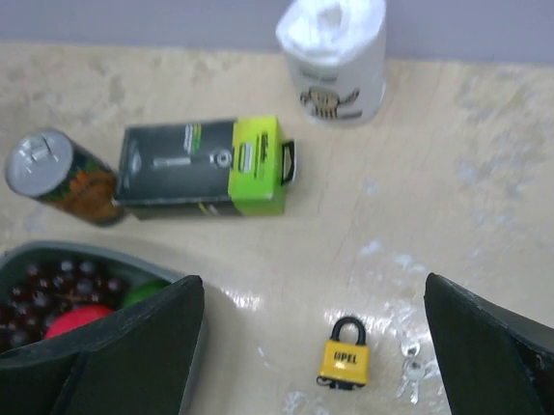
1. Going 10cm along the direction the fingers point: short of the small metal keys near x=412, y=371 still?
no
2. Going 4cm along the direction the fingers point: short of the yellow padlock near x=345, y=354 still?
yes
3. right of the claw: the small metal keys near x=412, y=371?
yes
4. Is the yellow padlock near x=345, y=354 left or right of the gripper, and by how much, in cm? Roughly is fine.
For the yellow padlock near x=345, y=354: 3cm right.
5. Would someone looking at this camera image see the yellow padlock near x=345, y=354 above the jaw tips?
No.
